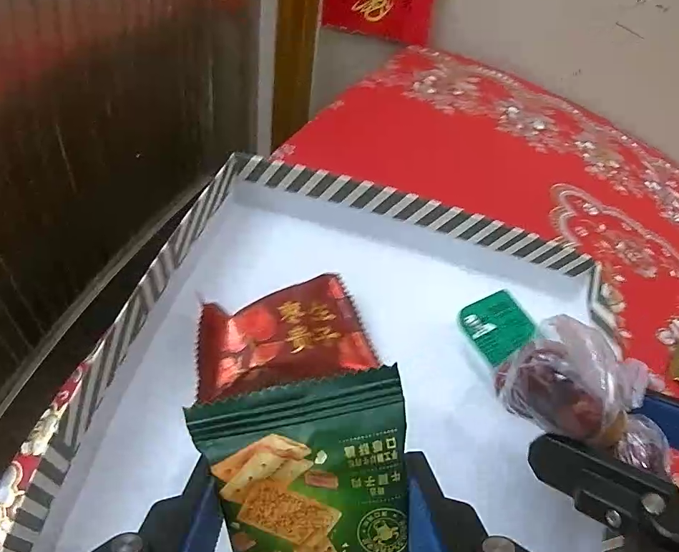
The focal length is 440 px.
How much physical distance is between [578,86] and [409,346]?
0.580 meters

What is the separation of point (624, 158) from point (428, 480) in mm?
548

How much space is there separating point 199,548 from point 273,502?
0.076ft

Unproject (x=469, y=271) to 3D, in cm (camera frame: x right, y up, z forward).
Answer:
(7.6, 0.4, 25.1)

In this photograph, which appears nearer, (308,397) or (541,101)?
(308,397)

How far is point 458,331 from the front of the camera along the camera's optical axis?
0.221 m

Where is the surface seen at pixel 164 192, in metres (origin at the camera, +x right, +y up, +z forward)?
(-0.226, 0.116, 0.542)

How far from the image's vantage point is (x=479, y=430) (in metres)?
0.185

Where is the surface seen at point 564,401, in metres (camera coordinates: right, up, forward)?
(0.065, -0.033, 0.111)

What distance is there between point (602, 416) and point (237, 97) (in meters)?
0.639

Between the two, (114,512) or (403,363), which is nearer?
(114,512)

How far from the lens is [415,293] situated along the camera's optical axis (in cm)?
23.4

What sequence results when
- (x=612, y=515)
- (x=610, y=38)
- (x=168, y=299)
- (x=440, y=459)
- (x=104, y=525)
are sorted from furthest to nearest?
(x=610, y=38)
(x=168, y=299)
(x=440, y=459)
(x=104, y=525)
(x=612, y=515)

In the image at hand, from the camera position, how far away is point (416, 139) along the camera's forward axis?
0.363 metres

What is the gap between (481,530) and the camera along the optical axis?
0.077 metres

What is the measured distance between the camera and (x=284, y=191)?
0.815ft

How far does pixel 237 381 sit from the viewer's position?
0.167 m

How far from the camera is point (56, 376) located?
0.412m

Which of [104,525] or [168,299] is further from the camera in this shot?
[168,299]

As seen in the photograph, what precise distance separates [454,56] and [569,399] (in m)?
0.606

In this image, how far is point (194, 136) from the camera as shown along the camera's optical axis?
556mm

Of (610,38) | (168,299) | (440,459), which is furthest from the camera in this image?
(610,38)

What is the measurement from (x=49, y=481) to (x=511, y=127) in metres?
0.481
